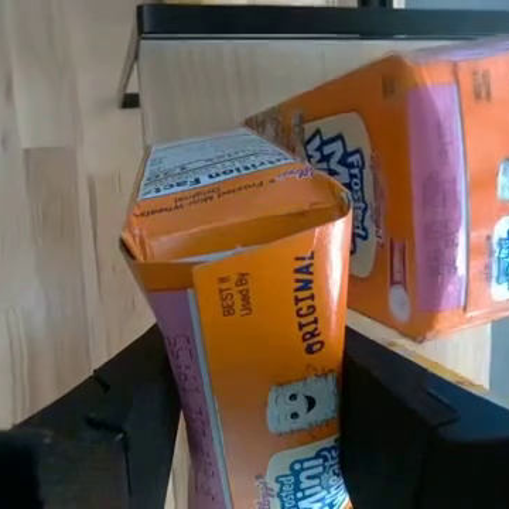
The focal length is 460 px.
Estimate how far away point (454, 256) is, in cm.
11.3
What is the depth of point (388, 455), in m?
0.068
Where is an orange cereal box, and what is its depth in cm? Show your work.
Pixel: (243, 340)
Edge pixels: (156, 318), (345, 318)
Size in the image = 345 - 156 = 189 px
Real size ≈ 3.2 cm
Depth = focal length * real size / size in the image = 460 * 3.2 / 189 = 7.8 cm
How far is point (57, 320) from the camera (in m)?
0.357
